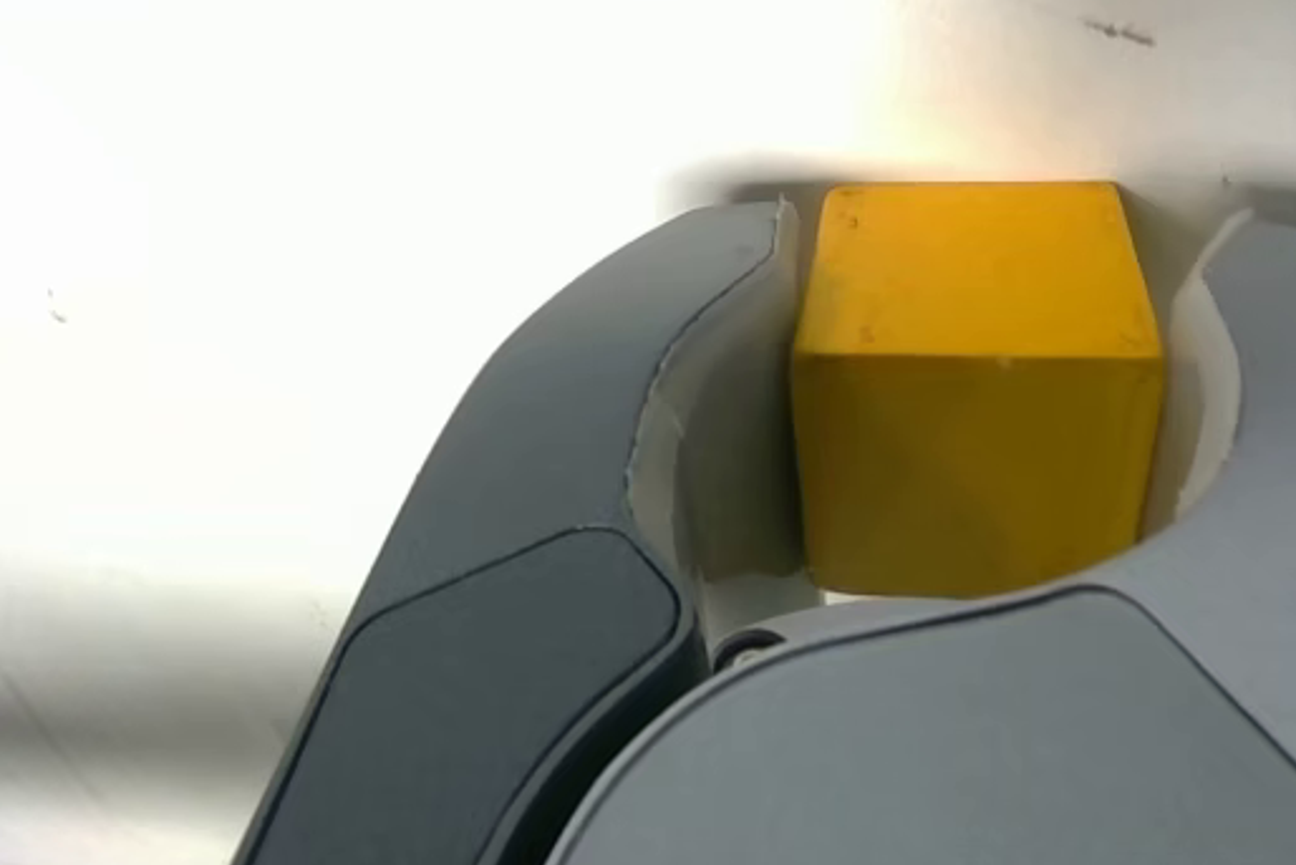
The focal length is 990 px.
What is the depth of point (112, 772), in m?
0.278
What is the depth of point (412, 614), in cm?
7.1
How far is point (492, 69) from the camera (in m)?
0.138
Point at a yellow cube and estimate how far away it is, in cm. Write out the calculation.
Pixel: (974, 387)
Edges: (792, 389), (1163, 389)
Size in pixels = 1163 − 792 = 371 px
True size ≈ 4.0 cm
Distance from the camera = focal length × true size ÷ size in pixels = 990 × 4.0 ÷ 371 = 10.7 cm
